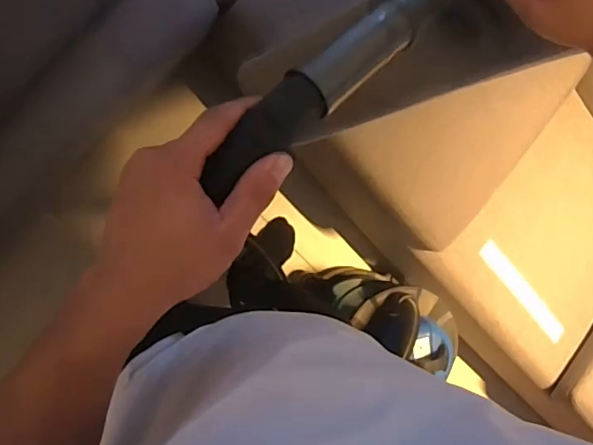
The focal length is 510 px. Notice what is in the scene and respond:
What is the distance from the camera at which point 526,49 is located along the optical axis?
1.407ft

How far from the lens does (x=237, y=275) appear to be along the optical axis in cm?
129.3

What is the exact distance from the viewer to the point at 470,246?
4.125 ft

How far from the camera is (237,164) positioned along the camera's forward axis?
0.969 ft

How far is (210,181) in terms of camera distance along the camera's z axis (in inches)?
11.69

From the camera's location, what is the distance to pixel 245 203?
0.297 meters

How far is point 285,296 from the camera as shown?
3.473 ft

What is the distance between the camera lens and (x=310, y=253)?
1.486 meters

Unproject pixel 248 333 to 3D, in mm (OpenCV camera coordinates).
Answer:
(-40, 87, 399)

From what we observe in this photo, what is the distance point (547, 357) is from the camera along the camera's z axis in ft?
4.462
